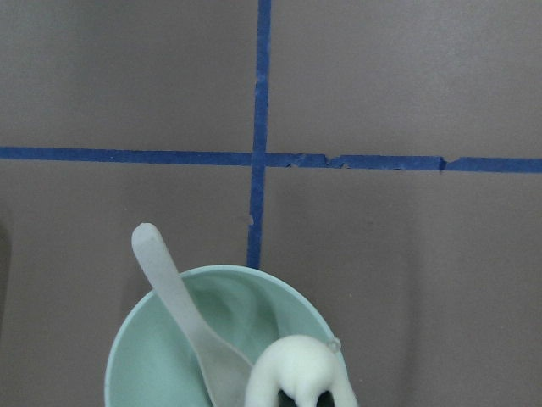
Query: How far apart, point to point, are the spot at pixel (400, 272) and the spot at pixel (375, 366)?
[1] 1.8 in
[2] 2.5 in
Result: 2
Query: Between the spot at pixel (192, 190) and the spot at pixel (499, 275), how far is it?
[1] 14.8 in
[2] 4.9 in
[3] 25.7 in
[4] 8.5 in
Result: 4
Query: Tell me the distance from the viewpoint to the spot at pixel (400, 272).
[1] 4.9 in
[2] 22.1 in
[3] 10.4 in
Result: 3
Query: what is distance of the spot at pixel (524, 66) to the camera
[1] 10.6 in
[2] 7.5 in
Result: 1
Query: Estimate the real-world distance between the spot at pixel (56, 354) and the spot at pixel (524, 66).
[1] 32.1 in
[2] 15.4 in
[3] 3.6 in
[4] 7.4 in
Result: 2
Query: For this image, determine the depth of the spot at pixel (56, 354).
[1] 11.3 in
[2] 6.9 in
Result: 1
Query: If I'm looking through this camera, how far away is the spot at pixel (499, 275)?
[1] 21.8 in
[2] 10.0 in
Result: 2
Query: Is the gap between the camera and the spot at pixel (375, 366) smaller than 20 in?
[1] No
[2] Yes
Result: 2
